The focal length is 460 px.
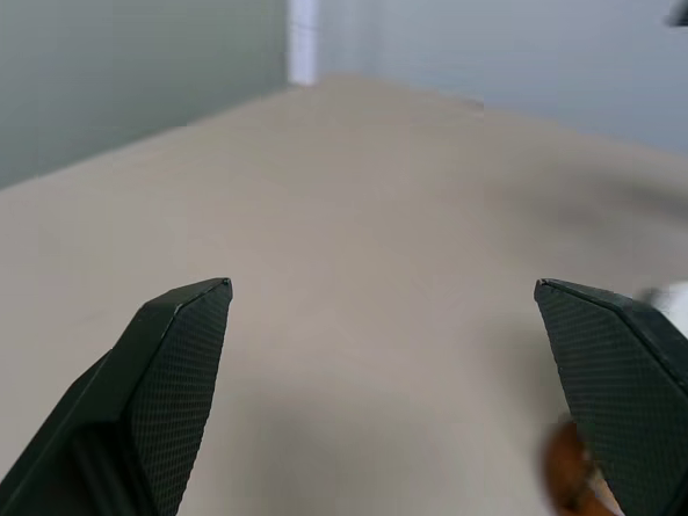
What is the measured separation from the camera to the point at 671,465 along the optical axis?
6.3cm

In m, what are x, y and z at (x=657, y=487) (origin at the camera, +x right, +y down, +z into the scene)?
(0.045, 0.033, 0.065)

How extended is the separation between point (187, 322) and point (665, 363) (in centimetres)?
7.3

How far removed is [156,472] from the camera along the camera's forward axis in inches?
2.54

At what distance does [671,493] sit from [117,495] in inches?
2.95

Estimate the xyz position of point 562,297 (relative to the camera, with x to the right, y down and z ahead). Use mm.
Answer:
(45, 8, 94)

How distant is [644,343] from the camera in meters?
0.07

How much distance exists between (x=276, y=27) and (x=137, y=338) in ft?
3.17

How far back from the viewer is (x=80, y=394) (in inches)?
2.35

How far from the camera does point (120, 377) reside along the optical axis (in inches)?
2.41

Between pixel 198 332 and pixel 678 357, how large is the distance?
0.249 feet

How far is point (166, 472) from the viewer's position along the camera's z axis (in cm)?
6.7

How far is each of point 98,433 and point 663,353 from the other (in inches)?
3.07

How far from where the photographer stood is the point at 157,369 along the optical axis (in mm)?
64

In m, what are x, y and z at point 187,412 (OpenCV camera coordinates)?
(-0.026, 0.026, 0.075)

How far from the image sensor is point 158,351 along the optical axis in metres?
0.07

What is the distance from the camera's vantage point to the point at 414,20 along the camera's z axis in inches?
34.25
